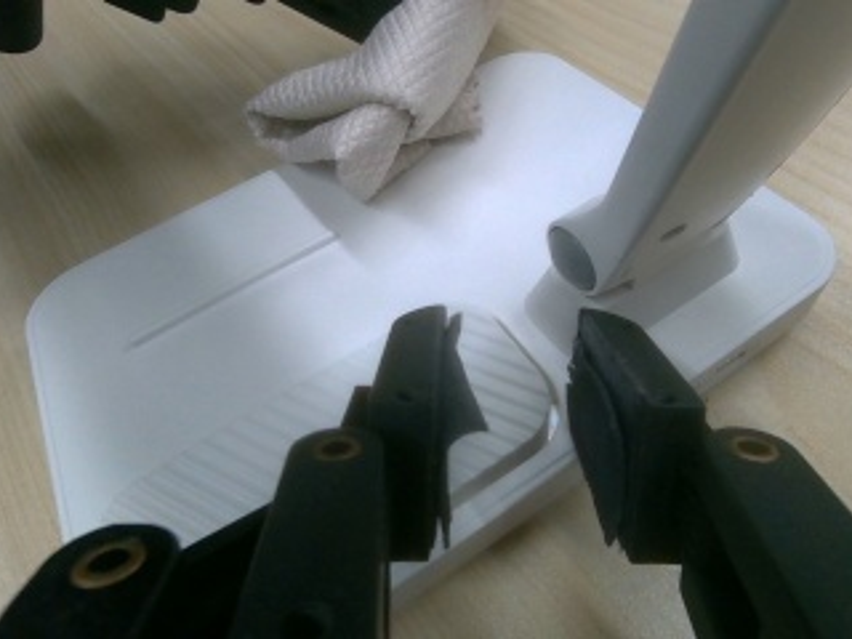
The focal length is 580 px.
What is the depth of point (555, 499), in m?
0.11
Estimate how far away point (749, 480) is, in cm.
6.1
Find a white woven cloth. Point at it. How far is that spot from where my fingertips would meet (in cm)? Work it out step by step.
Where the fingertips would meet: pixel (505, 353), depth ≈ 11.2 cm
White woven cloth: pixel (355, 113), depth ≈ 14.4 cm
Ahead = object depth − fingertip depth = 14.4 − 11.2 = 3.2 cm
Right of the fingertips ≈ -3.5 cm
Down from the fingertips ≈ -5.8 cm
Straight-line distance = √(ahead² + right² + down²) = √(3.2² + (-3.5)² + (-5.8)²) = 7.5 cm
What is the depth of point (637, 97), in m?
0.19
